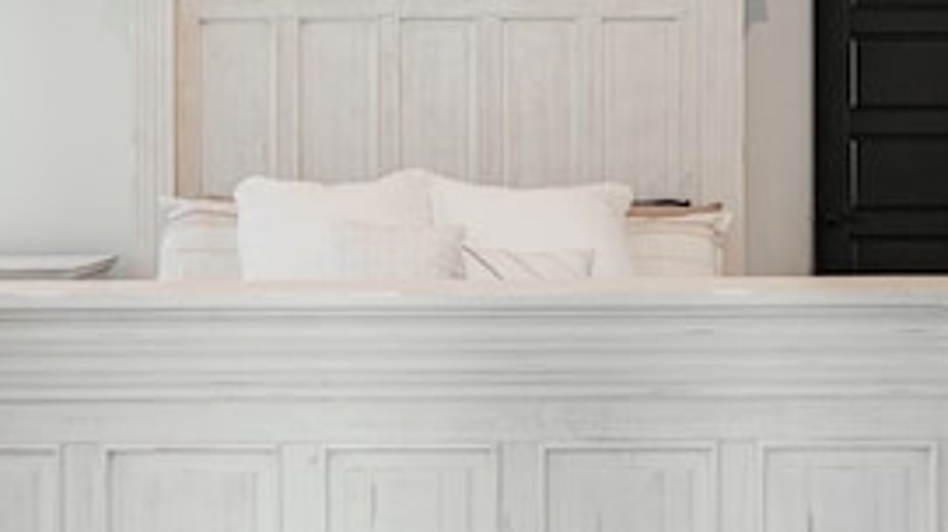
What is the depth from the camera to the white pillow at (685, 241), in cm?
361.1
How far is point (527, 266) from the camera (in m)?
3.25
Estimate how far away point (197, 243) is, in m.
3.56
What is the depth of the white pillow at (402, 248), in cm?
308.4
